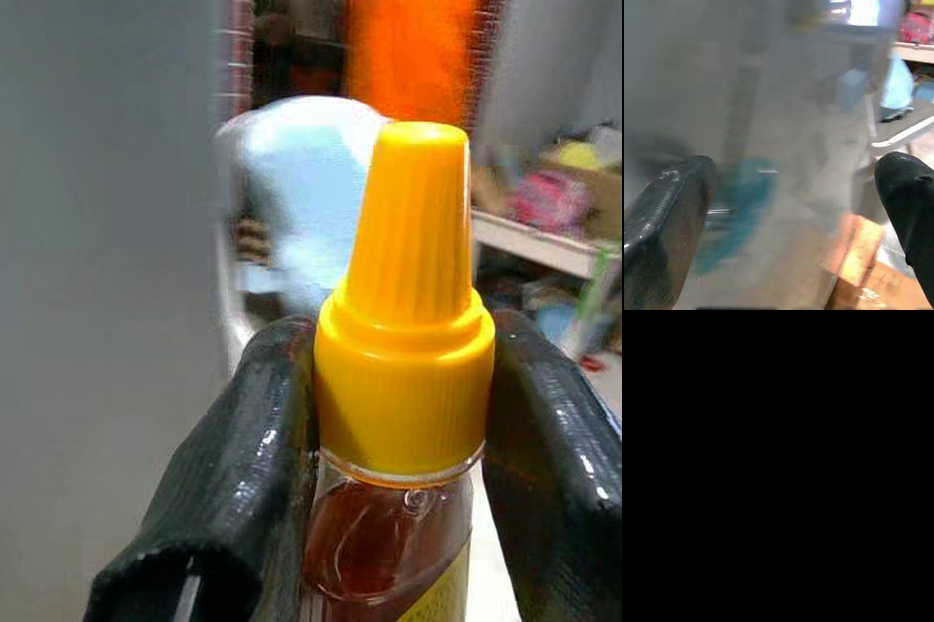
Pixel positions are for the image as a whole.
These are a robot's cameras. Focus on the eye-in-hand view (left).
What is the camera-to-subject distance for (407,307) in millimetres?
71

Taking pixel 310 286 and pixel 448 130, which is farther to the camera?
pixel 310 286

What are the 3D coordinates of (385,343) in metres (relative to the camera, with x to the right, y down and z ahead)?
(0.010, 0.004, 0.072)

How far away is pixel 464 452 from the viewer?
3.19 inches

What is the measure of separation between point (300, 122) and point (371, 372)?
87.4 centimetres

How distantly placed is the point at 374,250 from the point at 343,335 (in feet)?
0.044

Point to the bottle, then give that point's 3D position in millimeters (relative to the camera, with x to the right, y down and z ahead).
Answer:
[398, 391], at (12, 11, 73)

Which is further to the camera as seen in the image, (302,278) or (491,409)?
(302,278)

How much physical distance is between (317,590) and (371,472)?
2.9cm

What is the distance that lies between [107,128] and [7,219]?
0.092m

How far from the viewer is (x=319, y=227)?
2.836ft

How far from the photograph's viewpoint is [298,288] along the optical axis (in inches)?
32.93

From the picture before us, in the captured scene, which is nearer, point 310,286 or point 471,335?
point 471,335

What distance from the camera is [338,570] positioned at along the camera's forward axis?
0.091 m

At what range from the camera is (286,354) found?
8.1cm

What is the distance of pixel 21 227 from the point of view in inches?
14.65

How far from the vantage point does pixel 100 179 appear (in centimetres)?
40.0

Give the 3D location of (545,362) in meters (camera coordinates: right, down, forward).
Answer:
(0.034, 0.007, 0.074)
